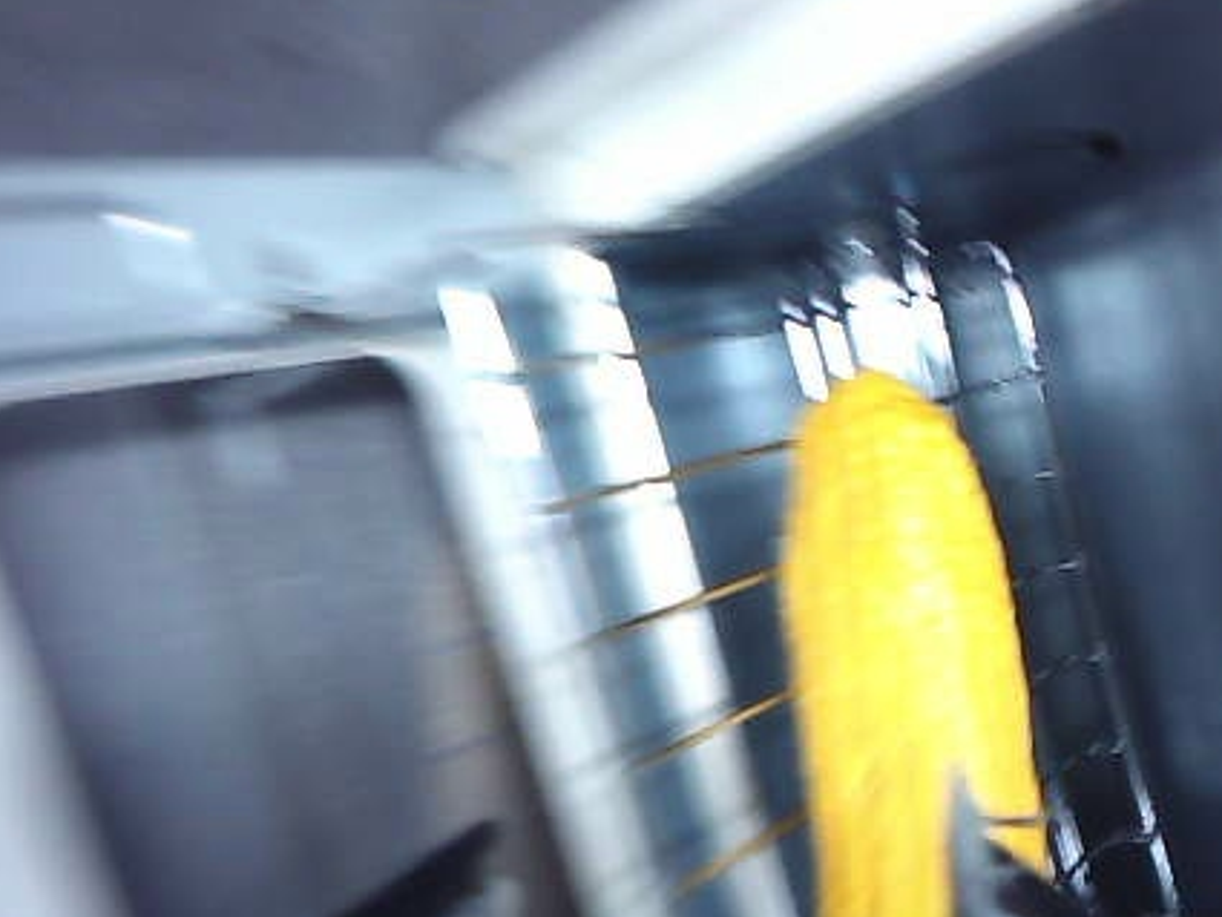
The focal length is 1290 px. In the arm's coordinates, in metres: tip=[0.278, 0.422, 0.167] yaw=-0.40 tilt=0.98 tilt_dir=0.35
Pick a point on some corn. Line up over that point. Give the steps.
Corn: at (907, 668)
Where the gripper would land: (102, 872)
Error right in the picture ≈ 0.089 m
Error up in the picture ≈ 0.036 m
Picture right, in the arm's axes = (cos(yaw), sin(yaw)) = (cos(-0.40), sin(-0.40)) = (0.921, -0.389)
Picture up, in the arm's axes = (-sin(yaw), cos(yaw)) = (0.389, 0.921)
Move = error right × picture right + error up × picture up = 0.089 × (0.921, -0.389) + 0.036 × (0.389, 0.921) = (0.096, -0.001) m
Target = tip + move = (0.278, 0.422) + (0.096, -0.001) = (0.374, 0.421) m
Length of the move = √(0.096² + (-0.001)²) = 0.096 m
Lined up before the move (within 0.02 m)? 0.096 ≥ 0.02, so no
